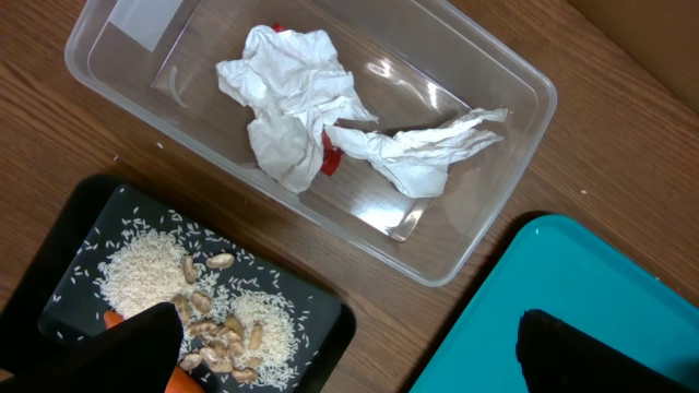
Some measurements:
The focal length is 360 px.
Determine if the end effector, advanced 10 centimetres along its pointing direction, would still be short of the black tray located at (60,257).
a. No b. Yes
b
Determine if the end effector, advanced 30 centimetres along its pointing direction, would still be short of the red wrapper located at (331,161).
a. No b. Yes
a
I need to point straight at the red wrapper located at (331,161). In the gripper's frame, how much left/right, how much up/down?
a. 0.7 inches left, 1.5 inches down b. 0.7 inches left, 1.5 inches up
a
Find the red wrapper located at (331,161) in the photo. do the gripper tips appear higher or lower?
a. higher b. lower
b
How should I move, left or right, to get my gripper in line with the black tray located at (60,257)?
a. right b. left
b
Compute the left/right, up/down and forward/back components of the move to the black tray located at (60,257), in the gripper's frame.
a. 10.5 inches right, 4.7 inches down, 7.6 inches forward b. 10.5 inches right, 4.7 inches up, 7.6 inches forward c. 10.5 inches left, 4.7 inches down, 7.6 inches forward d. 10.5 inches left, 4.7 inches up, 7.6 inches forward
c
